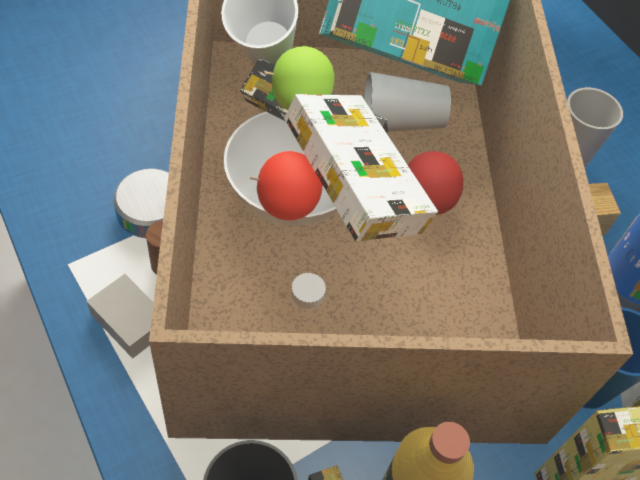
Query: Now determine: point <605, 219> or the box at <359, 167>, which is farther from the camera?
Result: Point <605, 219>.
Query: Now determine: point <228, 75> or the cap at <308, 290>, which is farther from the camera?
Result: Point <228, 75>.
Query: Now determine: the can at <141, 200> or point <51, 64>, which is farther from the camera?
Result: Point <51, 64>.
